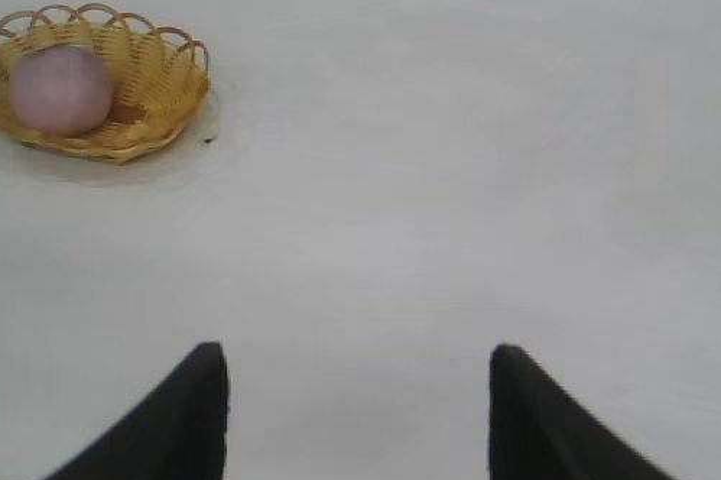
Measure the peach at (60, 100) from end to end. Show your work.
True size ≈ 5.5 cm
Edge pixels: (60, 45), (60, 133)
Size in the image = 133 − 45 = 88 px
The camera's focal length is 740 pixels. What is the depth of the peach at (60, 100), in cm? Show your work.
Distance = focal length × true size / size in the image = 740 × 5.5 / 88 = 46.2 cm
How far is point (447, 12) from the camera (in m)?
0.56
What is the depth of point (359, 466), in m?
0.33
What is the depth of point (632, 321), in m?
0.38
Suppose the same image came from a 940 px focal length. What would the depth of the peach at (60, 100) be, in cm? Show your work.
Distance = focal length × true size / size in the image = 940 × 5.5 / 88 = 58.8 cm
